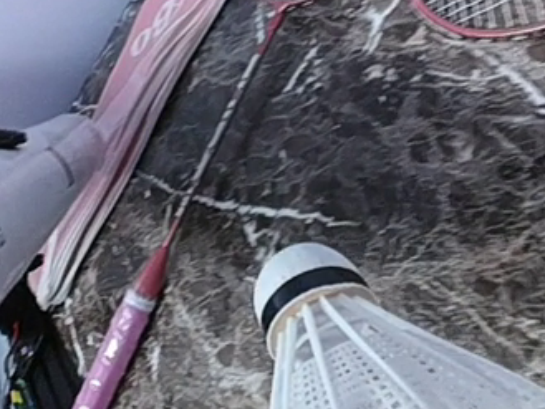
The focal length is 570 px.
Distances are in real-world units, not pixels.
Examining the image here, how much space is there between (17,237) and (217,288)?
0.20 m

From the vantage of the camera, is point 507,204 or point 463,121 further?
point 463,121

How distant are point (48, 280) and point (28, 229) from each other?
1.223 feet

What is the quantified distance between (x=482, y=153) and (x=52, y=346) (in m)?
0.45

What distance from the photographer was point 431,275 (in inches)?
10.62

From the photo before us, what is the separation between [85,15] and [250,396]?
0.61m

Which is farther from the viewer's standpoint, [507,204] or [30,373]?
[30,373]

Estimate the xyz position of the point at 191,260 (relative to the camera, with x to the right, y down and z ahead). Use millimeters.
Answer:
(-59, 41, 413)

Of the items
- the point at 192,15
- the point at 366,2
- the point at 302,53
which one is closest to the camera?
the point at 366,2

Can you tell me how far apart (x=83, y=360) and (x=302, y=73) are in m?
0.31

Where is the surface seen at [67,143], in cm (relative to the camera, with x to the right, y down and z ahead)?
(-13.3, -3.9, 35.1)

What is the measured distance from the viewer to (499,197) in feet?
0.84

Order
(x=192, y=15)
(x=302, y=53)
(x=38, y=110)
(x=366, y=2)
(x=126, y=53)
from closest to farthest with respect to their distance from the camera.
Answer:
(x=366, y=2), (x=302, y=53), (x=192, y=15), (x=126, y=53), (x=38, y=110)

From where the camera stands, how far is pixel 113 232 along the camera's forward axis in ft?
1.69

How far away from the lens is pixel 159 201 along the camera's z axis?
47.3 centimetres

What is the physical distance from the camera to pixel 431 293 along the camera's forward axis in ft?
0.87

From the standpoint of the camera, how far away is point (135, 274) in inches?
18.30

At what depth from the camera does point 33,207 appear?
23.3cm

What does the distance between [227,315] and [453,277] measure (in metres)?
0.16

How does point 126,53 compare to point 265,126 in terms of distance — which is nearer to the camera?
point 265,126

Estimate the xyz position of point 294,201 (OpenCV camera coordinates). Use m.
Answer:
(0.014, -0.002, 0.357)

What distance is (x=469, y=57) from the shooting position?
0.29m

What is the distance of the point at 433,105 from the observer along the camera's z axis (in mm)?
303
